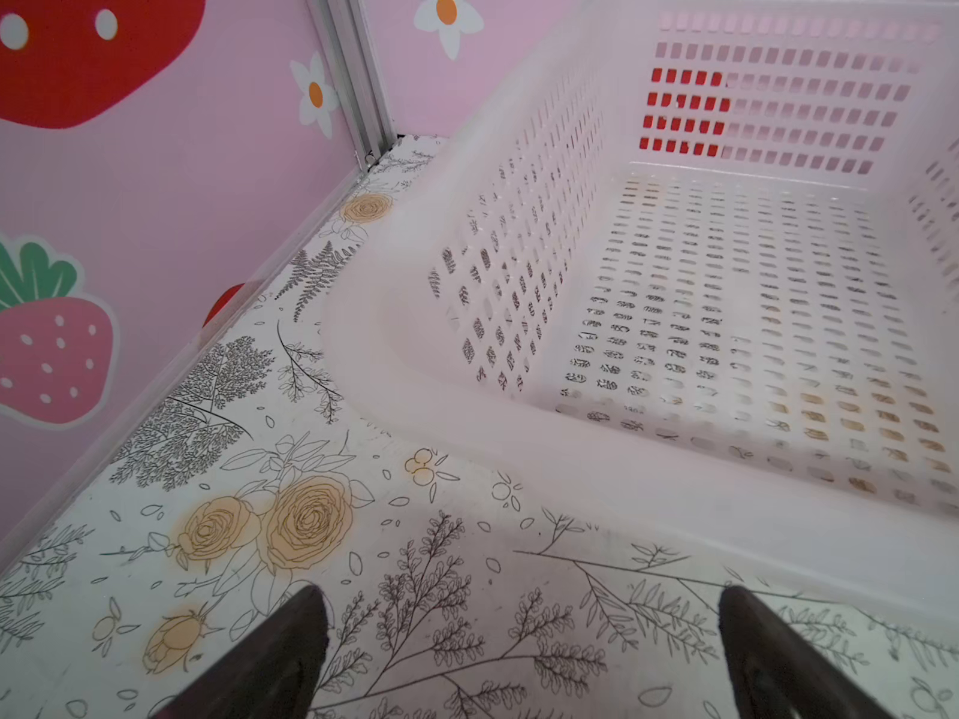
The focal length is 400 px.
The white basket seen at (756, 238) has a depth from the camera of 26.7 cm.
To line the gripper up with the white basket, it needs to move 15.6 cm right.
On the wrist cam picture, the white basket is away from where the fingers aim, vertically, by 4.6 cm up.
